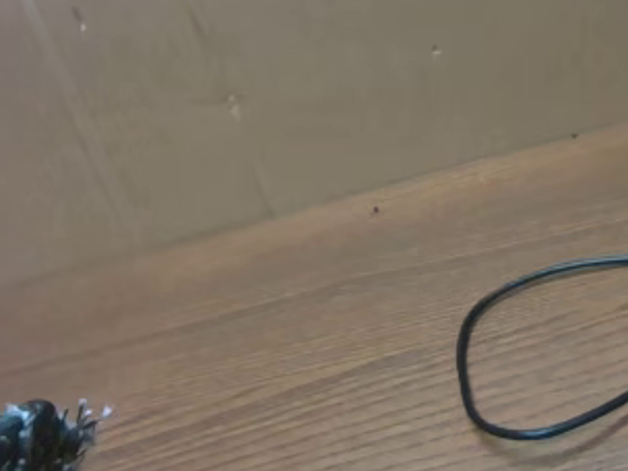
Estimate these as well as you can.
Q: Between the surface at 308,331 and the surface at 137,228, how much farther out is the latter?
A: About 0.226 m
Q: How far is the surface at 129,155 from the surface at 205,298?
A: About 0.180 m
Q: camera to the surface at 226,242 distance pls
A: About 0.653 m
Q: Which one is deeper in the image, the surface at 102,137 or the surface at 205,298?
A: The surface at 102,137
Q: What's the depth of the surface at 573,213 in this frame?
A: About 0.479 m
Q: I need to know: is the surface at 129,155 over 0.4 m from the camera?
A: Yes
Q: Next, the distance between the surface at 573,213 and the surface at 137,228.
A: About 0.426 m
